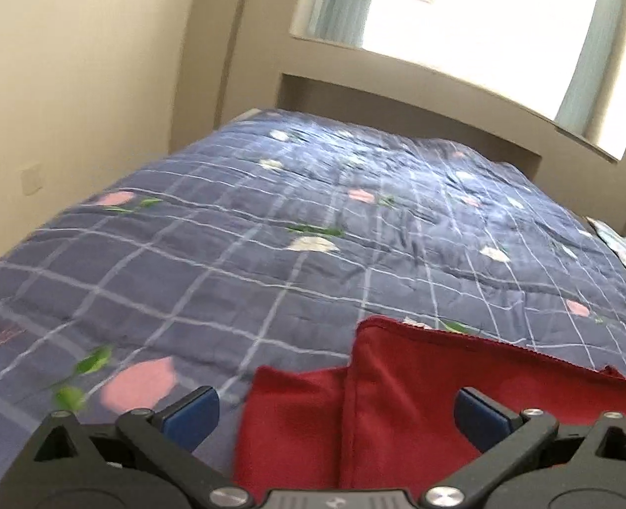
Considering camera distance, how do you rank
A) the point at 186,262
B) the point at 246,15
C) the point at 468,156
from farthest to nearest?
the point at 246,15 → the point at 468,156 → the point at 186,262

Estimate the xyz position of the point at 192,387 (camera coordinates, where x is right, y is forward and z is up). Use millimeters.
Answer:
(-72, 197, -76)

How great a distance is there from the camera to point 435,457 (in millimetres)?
178

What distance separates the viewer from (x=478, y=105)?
1.535 metres

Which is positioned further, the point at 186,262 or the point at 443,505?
the point at 186,262

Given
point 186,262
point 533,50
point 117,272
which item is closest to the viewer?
point 117,272

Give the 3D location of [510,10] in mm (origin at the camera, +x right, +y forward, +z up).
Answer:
(1188, 1698, 1601)

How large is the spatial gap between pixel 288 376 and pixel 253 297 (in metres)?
0.098

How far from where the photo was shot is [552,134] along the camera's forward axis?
4.955ft

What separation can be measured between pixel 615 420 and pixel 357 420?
5.44 inches

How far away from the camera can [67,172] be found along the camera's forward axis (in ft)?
3.606

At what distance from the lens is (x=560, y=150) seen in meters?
1.537

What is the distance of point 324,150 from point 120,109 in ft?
3.449

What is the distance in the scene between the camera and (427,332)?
0.791 feet

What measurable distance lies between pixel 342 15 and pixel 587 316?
6.690 feet

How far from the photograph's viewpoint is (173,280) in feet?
0.923

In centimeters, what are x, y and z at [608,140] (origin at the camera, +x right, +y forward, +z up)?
(171.0, 157.8, 74.8)

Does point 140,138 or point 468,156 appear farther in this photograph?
point 140,138

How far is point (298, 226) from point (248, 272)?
0.115 meters

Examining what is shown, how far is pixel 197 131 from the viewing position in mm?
1777

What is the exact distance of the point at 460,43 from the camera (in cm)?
187.9

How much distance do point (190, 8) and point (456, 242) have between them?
1778mm

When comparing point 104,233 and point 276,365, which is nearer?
point 276,365
